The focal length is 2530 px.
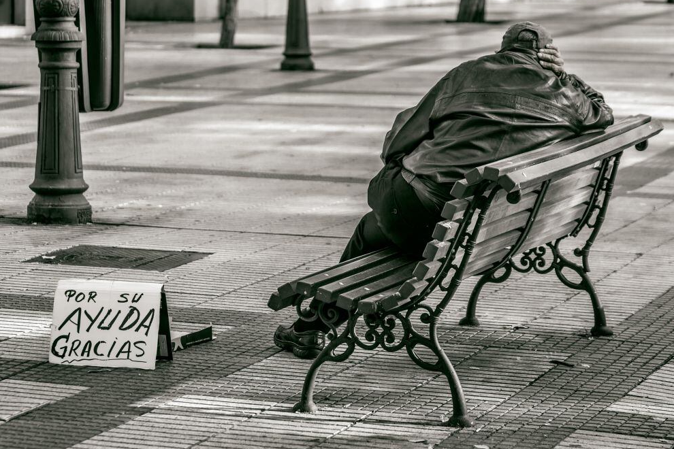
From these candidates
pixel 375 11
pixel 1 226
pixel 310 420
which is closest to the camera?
pixel 310 420

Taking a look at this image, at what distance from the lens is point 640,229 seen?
50.3ft

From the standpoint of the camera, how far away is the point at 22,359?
9.83 meters

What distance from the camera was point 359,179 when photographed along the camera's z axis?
18.7 m

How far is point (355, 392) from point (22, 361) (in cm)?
142

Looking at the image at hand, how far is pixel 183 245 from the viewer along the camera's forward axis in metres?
14.2

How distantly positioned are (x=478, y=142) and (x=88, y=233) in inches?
239

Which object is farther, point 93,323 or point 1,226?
point 1,226

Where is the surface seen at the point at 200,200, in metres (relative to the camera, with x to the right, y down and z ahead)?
(-0.91, -0.16, 16.94)

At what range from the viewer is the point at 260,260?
13.5 m

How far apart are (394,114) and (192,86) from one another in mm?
5899

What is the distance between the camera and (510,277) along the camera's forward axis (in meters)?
13.0

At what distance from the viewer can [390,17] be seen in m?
64.7

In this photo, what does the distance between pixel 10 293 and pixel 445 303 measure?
3.83 m

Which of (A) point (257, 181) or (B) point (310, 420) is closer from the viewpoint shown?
(B) point (310, 420)

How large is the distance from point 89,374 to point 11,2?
132 feet

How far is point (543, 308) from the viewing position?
11.7 m

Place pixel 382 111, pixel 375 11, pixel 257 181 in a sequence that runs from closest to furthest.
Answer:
pixel 257 181 → pixel 382 111 → pixel 375 11

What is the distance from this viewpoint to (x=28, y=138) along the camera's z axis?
22115 millimetres

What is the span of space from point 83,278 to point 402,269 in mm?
3446

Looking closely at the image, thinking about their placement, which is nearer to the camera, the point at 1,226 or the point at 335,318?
the point at 335,318

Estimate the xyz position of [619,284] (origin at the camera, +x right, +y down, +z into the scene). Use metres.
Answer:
(1.41, 0.30, 12.59)

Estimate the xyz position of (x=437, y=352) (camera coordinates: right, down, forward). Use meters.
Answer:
(0.34, 0.43, 8.49)
